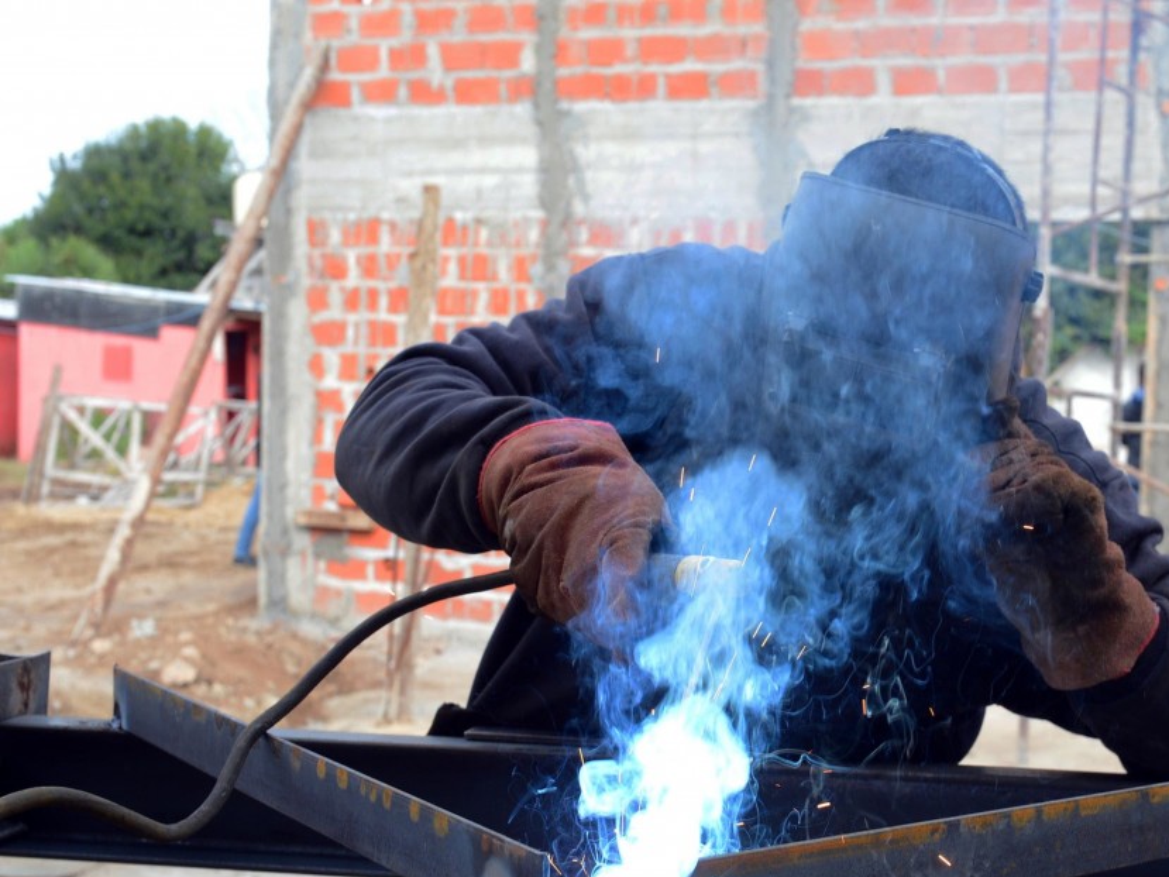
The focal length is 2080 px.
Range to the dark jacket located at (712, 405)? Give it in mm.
2014 mm

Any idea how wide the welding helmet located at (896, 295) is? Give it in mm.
223 mm

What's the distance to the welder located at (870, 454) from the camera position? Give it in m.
1.757 m

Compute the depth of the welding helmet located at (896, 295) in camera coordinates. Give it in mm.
1740 mm

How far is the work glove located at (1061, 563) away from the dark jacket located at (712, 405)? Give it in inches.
17.5 in

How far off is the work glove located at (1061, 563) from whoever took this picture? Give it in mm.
1715 mm

